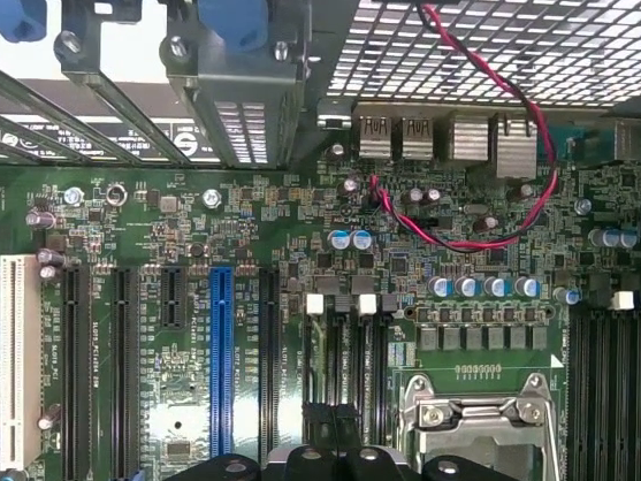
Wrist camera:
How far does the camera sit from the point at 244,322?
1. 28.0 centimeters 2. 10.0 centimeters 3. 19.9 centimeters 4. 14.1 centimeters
3

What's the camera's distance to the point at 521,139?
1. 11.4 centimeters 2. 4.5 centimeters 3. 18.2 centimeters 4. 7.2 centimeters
3

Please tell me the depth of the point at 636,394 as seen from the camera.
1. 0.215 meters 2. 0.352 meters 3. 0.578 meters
1

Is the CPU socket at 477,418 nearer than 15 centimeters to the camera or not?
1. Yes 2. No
2

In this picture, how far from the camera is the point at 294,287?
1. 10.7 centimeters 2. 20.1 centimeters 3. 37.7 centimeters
2

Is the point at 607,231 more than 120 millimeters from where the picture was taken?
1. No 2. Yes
2

